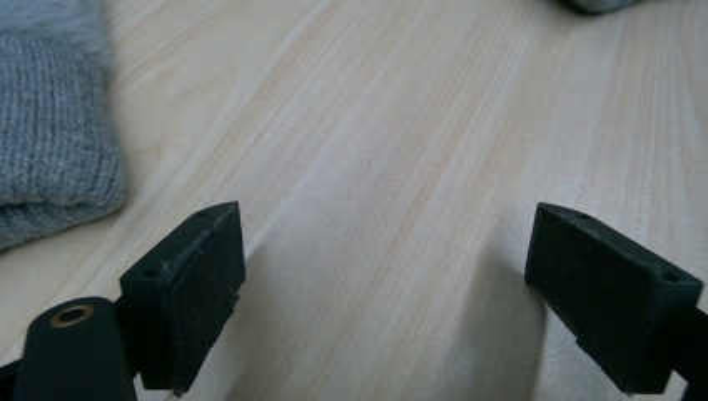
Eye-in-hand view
[request] What's the straight distance from the point at (x=434, y=42) over to the point at (x=194, y=284) in cm?
[reply] 13.4 centimeters.
[request] Camera distance of the point at (x=136, y=303) in cm?
[reply] 5.9 centimeters.
[request] The point at (x=194, y=284) — depth in cm?
[reply] 6.6 centimeters.
[request] If you measured straight from the point at (x=249, y=273) to the point at (x=159, y=199) with a ruler, what would you get in cm?
[reply] 4.0 centimeters.
[request] Quick one: depth of the point at (x=249, y=273) in cm?
[reply] 10.4 centimeters.
[request] Let me know the depth of the point at (x=510, y=71). I need it in cm.
[reply] 14.4 centimeters.
